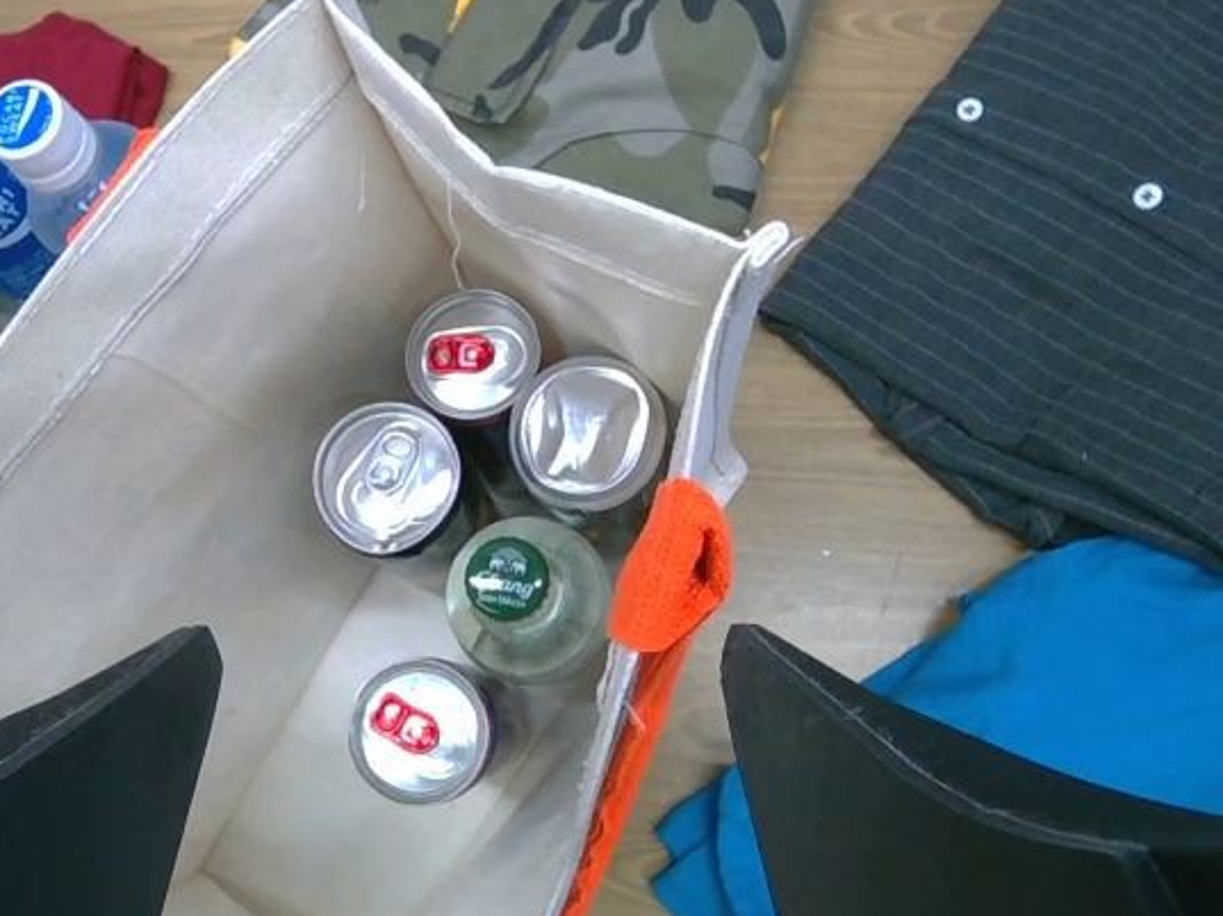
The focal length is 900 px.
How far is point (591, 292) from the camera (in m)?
0.271
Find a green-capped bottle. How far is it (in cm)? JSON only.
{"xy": [527, 593], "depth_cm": 28.4}
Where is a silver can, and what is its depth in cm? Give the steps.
Location: (427, 741)
Endpoints: (376, 677), (468, 787)
Size in pixels = √((468 - 376)² + (787 - 677)²) = 143 px
Real size ≈ 5.1 cm
Distance from the camera = focal length · real size / size in pixels = 900 · 5.1 / 143 = 32.1 cm
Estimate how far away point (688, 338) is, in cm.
25.9
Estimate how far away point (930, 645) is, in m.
0.415
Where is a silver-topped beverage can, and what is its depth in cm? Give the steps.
Location: (390, 491)
Endpoints: (331, 434), (464, 540)
Size in pixels = √((464 - 331)² + (540 - 434)²) = 170 px
Real size ≈ 6.3 cm
Distance from the camera = focal length · real size / size in pixels = 900 · 6.3 / 170 = 33.4 cm
